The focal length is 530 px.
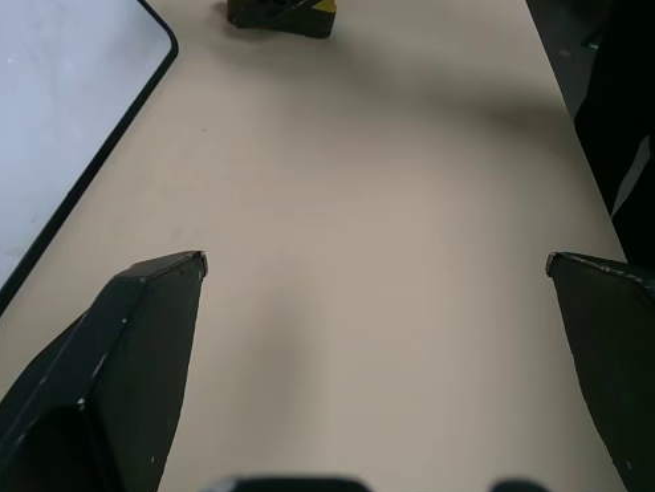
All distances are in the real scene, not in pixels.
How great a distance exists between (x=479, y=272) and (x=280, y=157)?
0.352ft

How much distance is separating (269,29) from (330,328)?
211 mm

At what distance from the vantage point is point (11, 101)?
0.639 feet

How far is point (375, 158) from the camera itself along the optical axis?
26.5cm

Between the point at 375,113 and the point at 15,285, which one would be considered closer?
the point at 15,285

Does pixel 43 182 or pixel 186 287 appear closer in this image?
pixel 186 287

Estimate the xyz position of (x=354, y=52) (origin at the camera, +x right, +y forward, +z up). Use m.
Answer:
(0.017, 0.324, 0.123)

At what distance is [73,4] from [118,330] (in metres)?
0.23

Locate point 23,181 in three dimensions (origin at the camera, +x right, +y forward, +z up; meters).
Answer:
(-0.111, 0.189, 0.024)

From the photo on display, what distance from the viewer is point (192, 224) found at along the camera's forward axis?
214 millimetres

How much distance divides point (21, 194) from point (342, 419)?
5.46 inches

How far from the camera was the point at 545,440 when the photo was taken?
18.6 centimetres

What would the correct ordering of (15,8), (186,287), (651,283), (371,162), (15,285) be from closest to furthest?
1. (651,283)
2. (186,287)
3. (15,285)
4. (15,8)
5. (371,162)

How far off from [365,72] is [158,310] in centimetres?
26.6

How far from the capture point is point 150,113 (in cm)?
24.9

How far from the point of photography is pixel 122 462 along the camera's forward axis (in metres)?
0.07

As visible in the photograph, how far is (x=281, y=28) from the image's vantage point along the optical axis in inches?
12.64

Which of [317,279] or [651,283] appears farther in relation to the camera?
[317,279]

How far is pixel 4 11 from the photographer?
0.20 m

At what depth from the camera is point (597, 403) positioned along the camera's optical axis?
85 mm

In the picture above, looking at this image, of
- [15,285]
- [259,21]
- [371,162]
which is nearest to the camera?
[15,285]

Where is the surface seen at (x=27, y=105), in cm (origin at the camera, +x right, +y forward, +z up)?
(-11.6, 20.0, 5.5)

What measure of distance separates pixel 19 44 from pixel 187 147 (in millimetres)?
77
